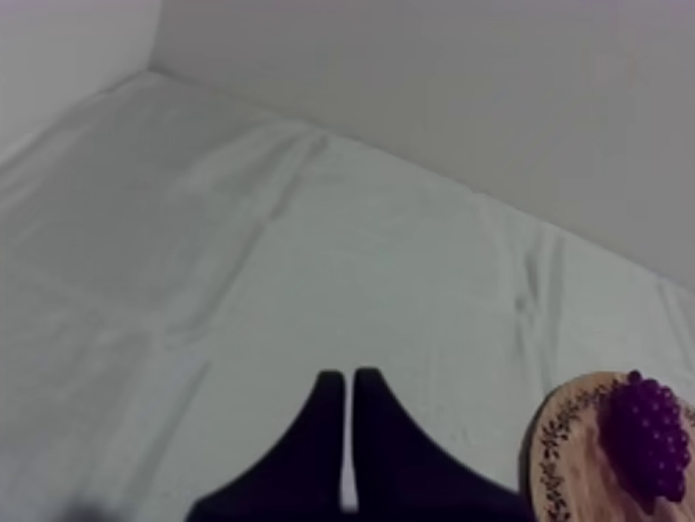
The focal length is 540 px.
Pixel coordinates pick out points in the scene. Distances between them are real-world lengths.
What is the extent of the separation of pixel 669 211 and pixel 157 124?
2.156 feet

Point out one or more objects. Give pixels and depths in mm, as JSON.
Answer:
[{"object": "grapes", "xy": [648, 436], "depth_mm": 350}, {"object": "board", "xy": [580, 446], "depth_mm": 370}]

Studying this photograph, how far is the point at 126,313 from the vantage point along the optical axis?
35.2 cm

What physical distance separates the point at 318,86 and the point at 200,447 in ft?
1.588

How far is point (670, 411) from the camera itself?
1.220ft

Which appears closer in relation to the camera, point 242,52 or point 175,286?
point 175,286

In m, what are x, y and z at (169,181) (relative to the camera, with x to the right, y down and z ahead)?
(-0.168, -0.076, 0.488)

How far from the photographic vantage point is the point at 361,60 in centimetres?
62.1

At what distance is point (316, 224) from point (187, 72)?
1.078ft

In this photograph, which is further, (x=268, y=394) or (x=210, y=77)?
(x=210, y=77)

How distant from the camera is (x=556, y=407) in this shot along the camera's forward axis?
396 mm

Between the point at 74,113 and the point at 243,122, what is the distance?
20.2cm

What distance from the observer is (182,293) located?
1.263 feet

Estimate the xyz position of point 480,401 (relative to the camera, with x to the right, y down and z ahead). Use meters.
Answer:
(0.101, 0.107, 0.390)

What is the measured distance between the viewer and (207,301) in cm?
38.5

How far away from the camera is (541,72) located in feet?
1.914

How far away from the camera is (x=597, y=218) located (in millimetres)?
658

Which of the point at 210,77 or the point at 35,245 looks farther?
the point at 210,77
